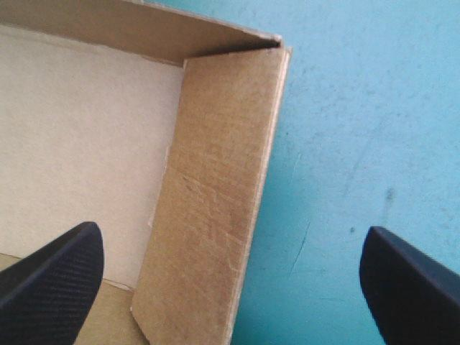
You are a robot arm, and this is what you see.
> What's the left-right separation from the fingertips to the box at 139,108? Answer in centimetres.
7.2 cm to the left
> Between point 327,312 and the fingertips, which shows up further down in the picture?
point 327,312
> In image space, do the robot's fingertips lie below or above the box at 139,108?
below
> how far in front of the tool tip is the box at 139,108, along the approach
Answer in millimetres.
approx. 173 mm
